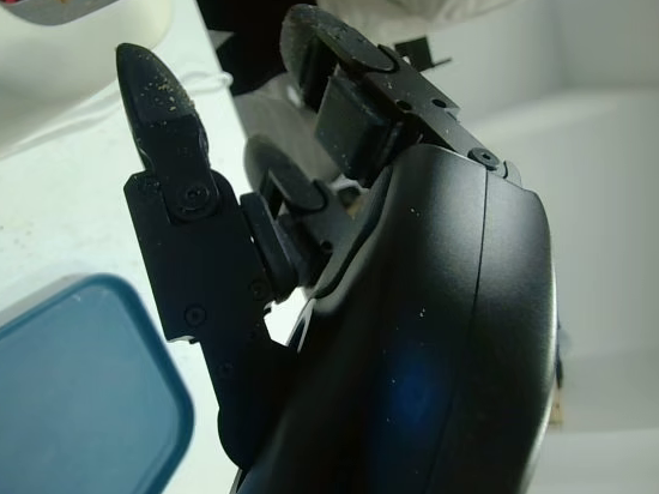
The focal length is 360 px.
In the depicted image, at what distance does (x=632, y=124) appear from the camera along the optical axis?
9.482ft

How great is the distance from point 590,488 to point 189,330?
354.2 cm

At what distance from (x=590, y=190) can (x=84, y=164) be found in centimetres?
363.8

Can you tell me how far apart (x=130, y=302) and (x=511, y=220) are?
28.0 cm

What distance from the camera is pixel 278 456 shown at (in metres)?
0.06

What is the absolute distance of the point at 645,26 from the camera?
8.636 ft

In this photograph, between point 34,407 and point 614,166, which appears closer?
point 34,407

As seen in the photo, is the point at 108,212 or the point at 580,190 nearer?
the point at 108,212

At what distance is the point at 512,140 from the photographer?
3194 mm

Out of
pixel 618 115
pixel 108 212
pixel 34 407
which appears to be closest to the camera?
pixel 34 407

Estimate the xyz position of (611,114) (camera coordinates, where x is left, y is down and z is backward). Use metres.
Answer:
(-2.201, -1.039, -2.926)

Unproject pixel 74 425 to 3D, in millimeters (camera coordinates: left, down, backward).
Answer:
(160, 112, -218)

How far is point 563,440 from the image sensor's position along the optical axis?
2689mm

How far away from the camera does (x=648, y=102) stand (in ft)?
9.26

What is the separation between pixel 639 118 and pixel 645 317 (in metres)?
1.60

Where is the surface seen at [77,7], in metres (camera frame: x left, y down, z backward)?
(0.077, -0.073, -0.099)

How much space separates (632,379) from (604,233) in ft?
3.76

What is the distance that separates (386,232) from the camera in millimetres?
65

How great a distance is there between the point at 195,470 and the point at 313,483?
32.4 centimetres

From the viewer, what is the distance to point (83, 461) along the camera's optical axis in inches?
8.60

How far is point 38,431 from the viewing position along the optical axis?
198 mm

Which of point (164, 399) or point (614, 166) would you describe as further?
point (614, 166)

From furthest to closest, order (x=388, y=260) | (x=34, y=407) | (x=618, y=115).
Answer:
(x=618, y=115) > (x=34, y=407) > (x=388, y=260)
